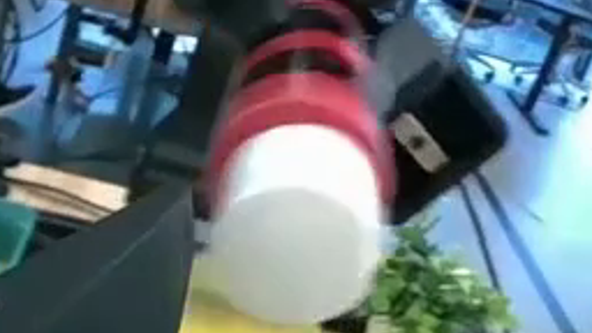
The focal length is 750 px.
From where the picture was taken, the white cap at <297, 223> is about 0.12 metres away.
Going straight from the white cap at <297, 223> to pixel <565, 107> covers 5.28 metres.
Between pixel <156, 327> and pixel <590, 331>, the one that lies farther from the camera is pixel <590, 331>.
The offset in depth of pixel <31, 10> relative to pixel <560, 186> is -2.12 metres.
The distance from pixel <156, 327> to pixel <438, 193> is 0.20 metres.
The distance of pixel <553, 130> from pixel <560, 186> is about 0.99 metres.
